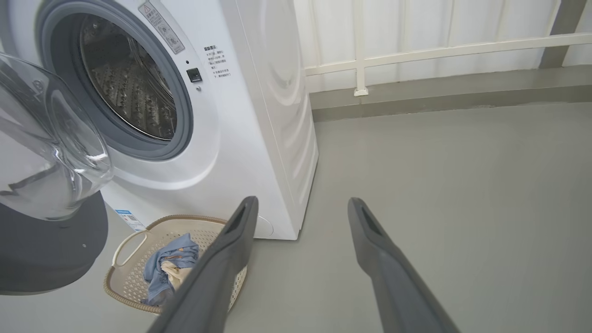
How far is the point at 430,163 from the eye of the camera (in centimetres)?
74.1

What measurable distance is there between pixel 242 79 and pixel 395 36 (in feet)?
3.083

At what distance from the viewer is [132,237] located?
543 mm

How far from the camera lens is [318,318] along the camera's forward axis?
0.449 m

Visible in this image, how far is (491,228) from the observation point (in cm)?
51.9

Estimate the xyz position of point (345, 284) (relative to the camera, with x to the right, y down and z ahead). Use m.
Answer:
(0.107, 0.254, 0.492)

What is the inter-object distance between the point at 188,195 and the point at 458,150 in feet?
2.762

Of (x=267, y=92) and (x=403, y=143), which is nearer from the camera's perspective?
(x=267, y=92)

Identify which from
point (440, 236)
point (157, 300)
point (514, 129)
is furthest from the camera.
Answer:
point (514, 129)

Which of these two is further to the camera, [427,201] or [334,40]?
[334,40]

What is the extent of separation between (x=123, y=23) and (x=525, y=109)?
1.286m

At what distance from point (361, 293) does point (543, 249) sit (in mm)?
388

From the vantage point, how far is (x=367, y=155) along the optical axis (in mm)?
854

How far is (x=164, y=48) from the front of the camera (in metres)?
0.368

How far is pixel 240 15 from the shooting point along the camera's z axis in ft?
1.115

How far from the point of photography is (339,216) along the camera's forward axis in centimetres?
64.9

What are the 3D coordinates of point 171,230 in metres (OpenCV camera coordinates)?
(-0.332, 0.172, 0.612)

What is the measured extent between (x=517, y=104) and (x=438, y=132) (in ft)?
1.247

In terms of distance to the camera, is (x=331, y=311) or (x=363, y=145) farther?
(x=363, y=145)

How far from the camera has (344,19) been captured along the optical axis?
3.308ft

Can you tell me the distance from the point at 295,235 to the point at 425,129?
68.9 centimetres

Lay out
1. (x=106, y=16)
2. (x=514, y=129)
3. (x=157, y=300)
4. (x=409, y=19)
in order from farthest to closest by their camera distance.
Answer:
(x=409, y=19) → (x=514, y=129) → (x=157, y=300) → (x=106, y=16)

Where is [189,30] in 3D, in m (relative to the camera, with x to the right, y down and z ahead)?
(-0.153, -0.195, 0.327)
